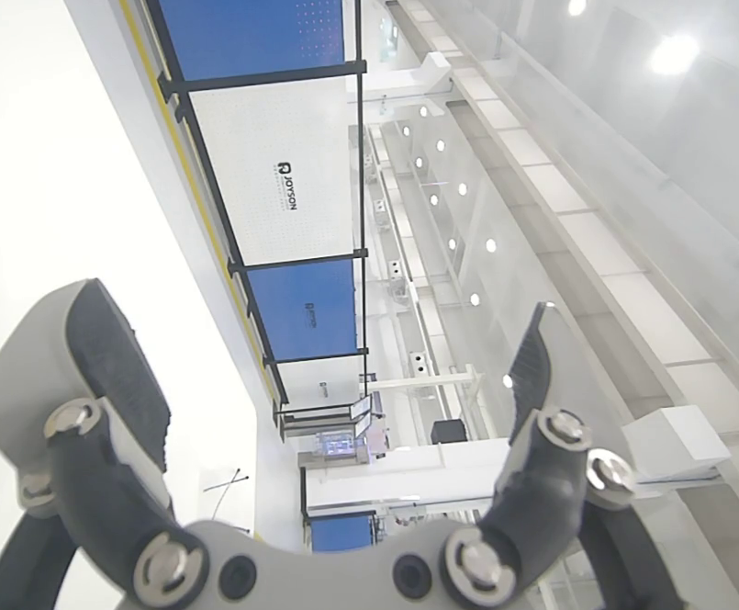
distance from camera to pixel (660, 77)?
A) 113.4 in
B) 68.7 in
A

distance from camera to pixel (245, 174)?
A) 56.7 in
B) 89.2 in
A

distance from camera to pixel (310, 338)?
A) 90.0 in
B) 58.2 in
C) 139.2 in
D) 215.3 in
A

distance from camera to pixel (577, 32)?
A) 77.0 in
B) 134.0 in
B

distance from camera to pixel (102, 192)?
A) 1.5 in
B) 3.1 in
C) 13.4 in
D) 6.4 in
C

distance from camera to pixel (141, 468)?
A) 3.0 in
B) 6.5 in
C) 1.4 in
A

